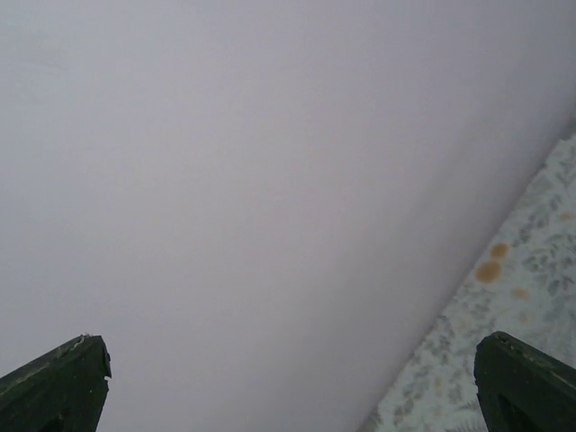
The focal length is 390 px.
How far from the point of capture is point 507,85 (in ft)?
2.06

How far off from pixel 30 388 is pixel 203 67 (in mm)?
454

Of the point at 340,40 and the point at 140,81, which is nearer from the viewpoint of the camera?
the point at 140,81

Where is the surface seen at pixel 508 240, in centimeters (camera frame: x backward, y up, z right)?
(-63.3, -4.0, 35.7)

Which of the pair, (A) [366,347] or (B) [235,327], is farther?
(A) [366,347]

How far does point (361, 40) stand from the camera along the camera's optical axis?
528mm

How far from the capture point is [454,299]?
2.102 ft

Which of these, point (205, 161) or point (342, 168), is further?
point (342, 168)

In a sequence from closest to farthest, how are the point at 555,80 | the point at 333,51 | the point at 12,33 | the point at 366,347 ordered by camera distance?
the point at 12,33 → the point at 333,51 → the point at 366,347 → the point at 555,80

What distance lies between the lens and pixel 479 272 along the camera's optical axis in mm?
637

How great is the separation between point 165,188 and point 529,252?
0.54 m

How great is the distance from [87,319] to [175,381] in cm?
14.2

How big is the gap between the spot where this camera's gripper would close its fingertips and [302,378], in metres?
0.53

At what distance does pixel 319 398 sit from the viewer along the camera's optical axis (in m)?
0.60

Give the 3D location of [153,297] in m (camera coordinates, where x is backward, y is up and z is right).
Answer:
(-0.489, -0.103, -0.170)

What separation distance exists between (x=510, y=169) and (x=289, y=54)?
0.43 metres

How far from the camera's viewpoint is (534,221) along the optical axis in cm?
61.4

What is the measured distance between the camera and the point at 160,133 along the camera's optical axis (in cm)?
46.2

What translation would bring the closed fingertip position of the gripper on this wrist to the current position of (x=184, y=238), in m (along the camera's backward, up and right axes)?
(-0.396, 0.006, -0.131)

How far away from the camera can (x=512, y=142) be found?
2.136 feet

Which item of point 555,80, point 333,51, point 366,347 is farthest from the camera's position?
point 555,80

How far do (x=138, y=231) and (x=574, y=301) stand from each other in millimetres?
556

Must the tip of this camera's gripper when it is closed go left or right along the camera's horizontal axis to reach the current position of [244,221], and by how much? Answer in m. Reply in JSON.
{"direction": "left", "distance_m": 0.058}

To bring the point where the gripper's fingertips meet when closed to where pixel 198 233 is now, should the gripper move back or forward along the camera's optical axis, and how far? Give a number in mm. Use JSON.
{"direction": "forward", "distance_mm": 400}

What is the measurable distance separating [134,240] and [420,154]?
424 millimetres

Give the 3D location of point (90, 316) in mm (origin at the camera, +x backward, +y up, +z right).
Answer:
(-468, -122, -241)

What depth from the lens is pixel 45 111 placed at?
0.42 m
